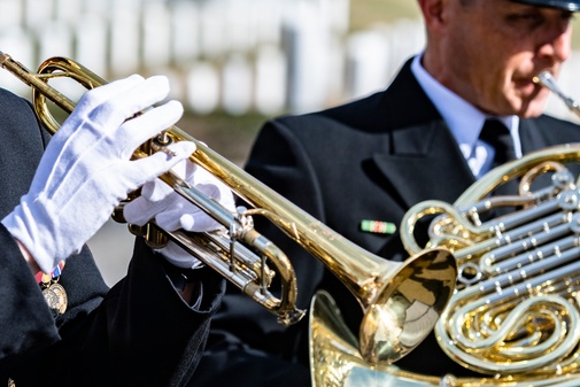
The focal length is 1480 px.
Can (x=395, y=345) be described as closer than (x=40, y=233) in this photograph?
No

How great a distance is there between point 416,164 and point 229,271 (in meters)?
1.14

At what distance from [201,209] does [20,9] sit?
1521 centimetres

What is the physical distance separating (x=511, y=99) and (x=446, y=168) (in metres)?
0.22

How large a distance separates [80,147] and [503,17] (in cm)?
157

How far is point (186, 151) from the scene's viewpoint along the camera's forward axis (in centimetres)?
229

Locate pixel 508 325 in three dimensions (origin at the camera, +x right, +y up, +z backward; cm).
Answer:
(41, -25, -284)

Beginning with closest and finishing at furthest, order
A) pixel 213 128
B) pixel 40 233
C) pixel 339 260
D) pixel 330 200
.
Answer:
1. pixel 40 233
2. pixel 339 260
3. pixel 330 200
4. pixel 213 128

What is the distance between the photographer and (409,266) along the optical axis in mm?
2573

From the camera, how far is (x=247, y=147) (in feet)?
34.5

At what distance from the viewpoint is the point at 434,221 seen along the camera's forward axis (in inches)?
120

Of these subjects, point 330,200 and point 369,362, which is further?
point 330,200

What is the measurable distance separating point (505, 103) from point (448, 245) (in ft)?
1.94

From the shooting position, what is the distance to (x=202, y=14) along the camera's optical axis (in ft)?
57.6

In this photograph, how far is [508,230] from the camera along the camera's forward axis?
3.05 metres

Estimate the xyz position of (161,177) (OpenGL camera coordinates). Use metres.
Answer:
(-0.21, 0.03, -2.36)

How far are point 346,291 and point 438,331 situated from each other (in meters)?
0.52

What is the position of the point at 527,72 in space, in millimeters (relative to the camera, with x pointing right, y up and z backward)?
(548, 279, -3456)

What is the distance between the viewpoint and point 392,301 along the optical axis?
103 inches

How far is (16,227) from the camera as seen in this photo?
2169 mm

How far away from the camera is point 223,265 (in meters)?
2.42

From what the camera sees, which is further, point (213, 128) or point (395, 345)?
point (213, 128)

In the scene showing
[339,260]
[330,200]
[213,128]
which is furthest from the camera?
[213,128]
